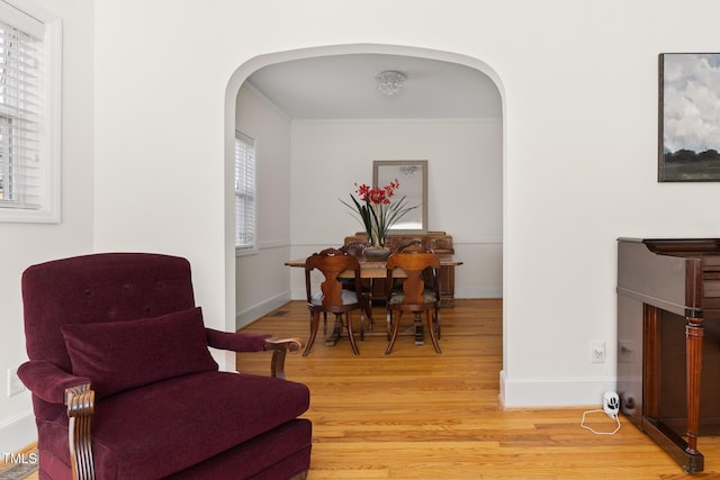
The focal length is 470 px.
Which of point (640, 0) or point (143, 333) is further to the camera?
point (640, 0)

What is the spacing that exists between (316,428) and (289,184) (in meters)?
4.95

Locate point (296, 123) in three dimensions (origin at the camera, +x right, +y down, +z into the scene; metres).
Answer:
(-0.95, -1.76, 7.00)

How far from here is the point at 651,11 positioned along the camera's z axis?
8.86 ft

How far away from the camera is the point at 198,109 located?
275 centimetres

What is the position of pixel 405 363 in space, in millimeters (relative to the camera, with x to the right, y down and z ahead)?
(363, 986, 3715)

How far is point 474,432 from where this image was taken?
2.48 meters

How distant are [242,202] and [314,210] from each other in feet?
5.91

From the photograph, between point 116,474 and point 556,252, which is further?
point 556,252

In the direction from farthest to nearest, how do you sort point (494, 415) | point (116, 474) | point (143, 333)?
point (494, 415) > point (143, 333) > point (116, 474)

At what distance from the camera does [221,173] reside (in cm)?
273

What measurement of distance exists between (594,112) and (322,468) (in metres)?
2.44

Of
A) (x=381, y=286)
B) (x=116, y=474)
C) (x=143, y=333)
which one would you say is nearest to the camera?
(x=116, y=474)

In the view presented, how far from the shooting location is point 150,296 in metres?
2.08

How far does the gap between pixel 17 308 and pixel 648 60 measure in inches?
144

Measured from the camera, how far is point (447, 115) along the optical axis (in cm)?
667

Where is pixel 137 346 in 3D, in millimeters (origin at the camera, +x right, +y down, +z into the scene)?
(-876, 421, 1838)

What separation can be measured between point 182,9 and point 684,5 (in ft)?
9.59

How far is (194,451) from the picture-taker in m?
1.51

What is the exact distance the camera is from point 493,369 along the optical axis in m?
3.54

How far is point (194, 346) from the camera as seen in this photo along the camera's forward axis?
202cm

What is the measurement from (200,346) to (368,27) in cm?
199

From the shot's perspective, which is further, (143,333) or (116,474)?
(143,333)
